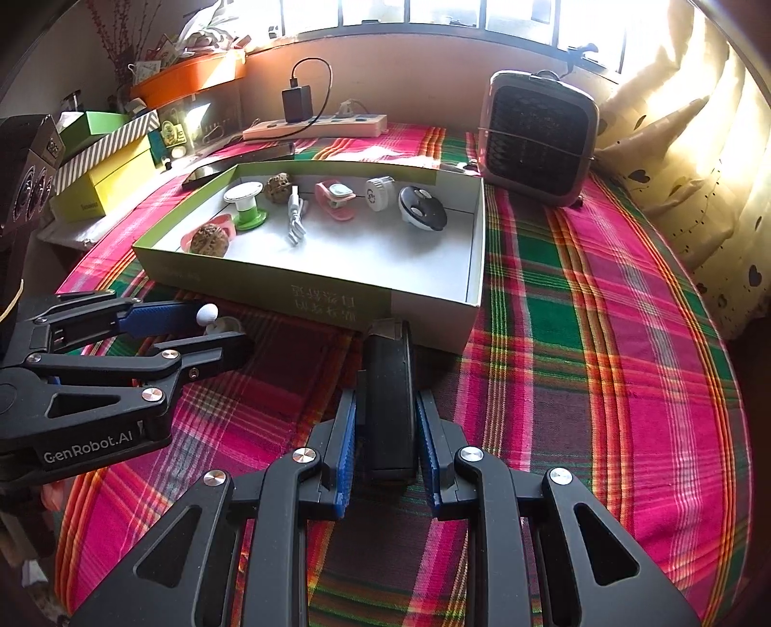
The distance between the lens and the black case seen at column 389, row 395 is 10.3 centimetres.
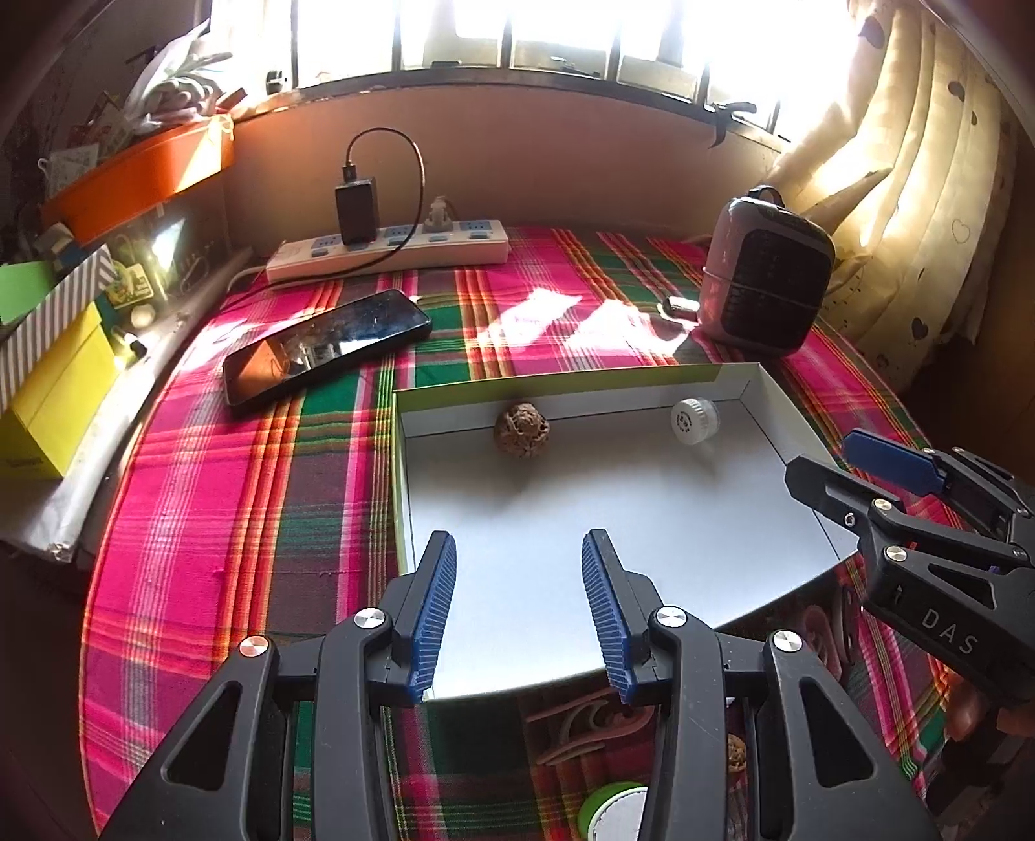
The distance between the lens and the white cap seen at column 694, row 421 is 21.4 centimetres.
